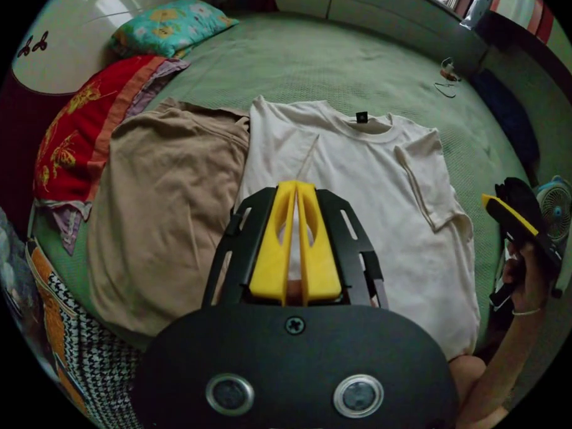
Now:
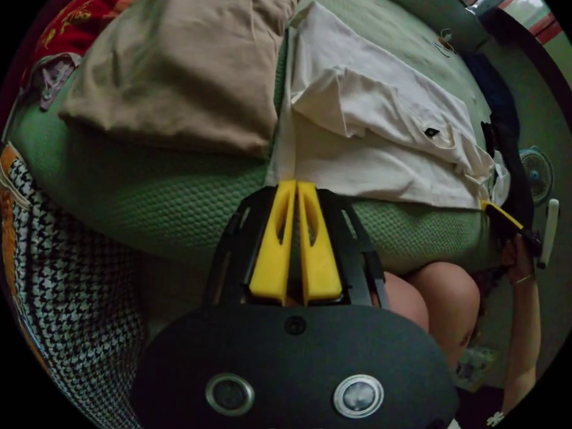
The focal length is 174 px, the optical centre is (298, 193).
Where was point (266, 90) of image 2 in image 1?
hidden
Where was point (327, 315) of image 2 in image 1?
on the gripper
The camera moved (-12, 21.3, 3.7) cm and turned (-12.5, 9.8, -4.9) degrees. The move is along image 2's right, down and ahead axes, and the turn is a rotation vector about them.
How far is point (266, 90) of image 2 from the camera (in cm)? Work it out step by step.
Match in image 1: hidden, so can't triangulate
Depth by eye ≈ 15.8 cm
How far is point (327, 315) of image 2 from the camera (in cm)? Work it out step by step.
Match in image 1: it moves with the camera, so can't triangulate
Depth by eye ≈ 4.9 cm
